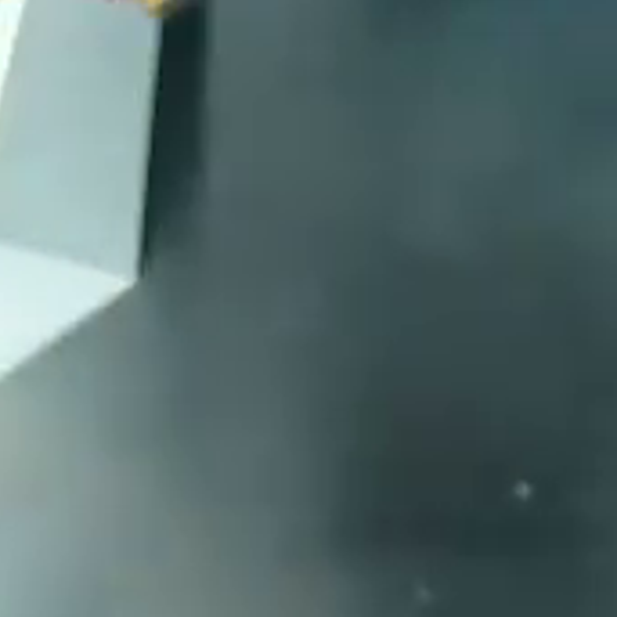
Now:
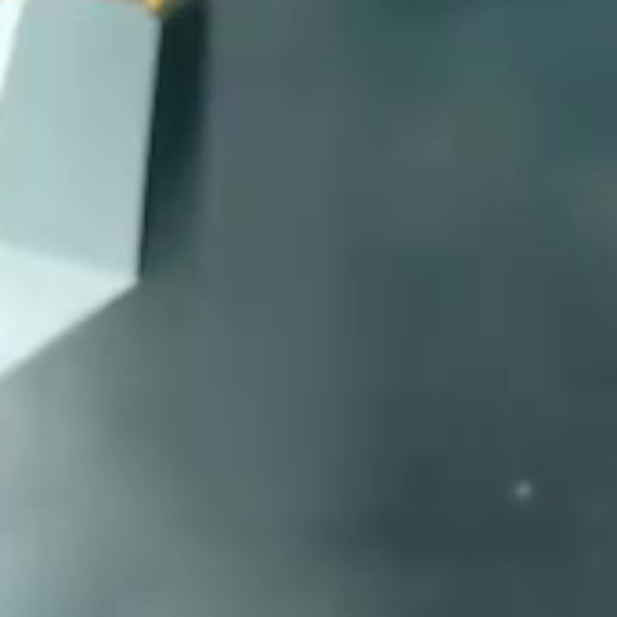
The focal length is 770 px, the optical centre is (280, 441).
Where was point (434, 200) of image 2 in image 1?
[432, 201]
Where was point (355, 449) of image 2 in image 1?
[352, 450]
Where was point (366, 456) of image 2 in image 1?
[363, 457]
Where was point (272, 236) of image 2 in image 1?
[270, 237]
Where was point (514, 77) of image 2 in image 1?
[511, 79]
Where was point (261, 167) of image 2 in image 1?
[260, 169]
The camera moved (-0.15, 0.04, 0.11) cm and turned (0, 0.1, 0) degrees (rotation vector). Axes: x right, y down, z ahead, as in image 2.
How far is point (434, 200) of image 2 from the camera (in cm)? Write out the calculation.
In image 1: (432, 201)
Lens distortion: too large to triangulate
Depth ≈ 35.7 cm
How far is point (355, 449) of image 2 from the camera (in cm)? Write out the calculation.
In image 1: (352, 450)
Lens distortion: small
Without the rotation = (352, 450) rotated by (0, -0.1, 0) degrees = (351, 450)
Disparity in x = 351 - 355 = -4 px, too small to triangulate
Depth ≈ 37.6 cm
